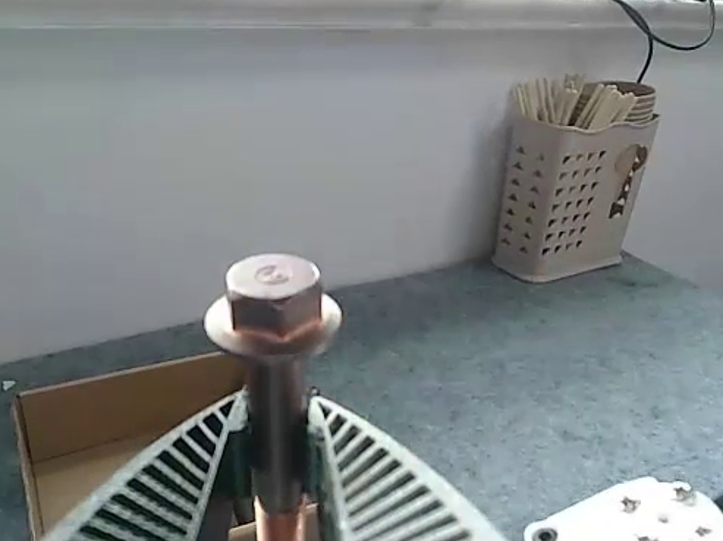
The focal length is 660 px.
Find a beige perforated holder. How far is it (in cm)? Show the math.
Position in the image: (572, 179)
Opposite edges: (563, 276), (584, 131)
Size in the image = sqrt((584 - 563)**2 + (276 - 131)**2) = 147 px
Real size ~ 15.2 cm
Depth = focal length * real size / size in the image = 660 * 15.2 / 147 = 68.2 cm
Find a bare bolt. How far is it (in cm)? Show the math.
Position in the image: (273, 289)
Opposite edges: (226, 296), (321, 296)
Size in the image = 321 - 226 = 95 px
Real size ~ 1.5 cm
Depth = focal length * real size / size in the image = 660 * 1.5 / 95 = 10.4 cm
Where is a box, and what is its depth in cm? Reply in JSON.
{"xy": [81, 428], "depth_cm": 41.0}
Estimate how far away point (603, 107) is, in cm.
62.0
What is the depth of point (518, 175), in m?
0.661
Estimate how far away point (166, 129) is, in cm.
49.2
